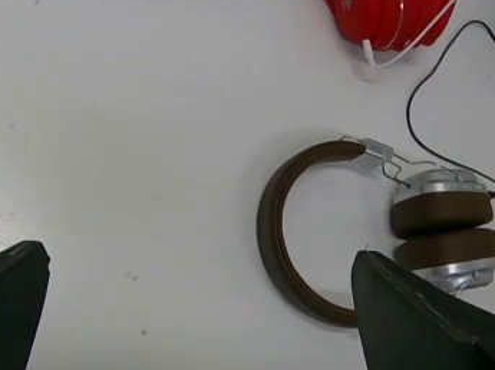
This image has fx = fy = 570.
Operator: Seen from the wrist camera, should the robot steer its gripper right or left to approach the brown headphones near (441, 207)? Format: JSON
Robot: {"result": "right"}
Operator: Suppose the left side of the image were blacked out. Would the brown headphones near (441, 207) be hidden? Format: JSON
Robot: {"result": "no"}
